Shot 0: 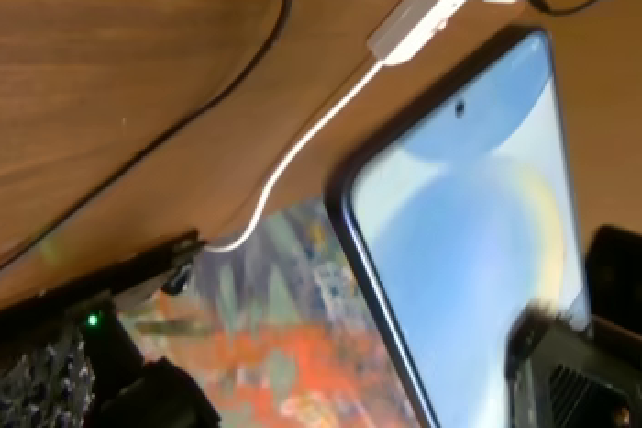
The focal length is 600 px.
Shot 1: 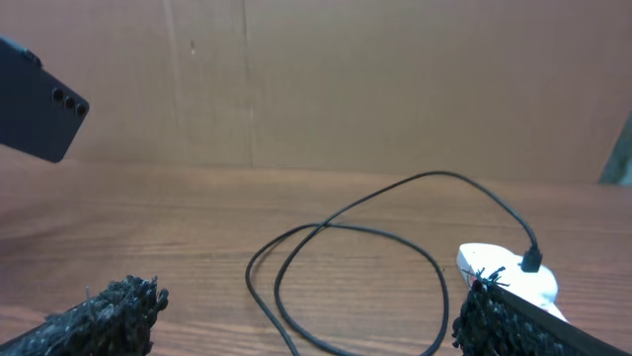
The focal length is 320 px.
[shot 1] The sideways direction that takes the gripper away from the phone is right.
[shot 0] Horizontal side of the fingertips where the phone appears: right
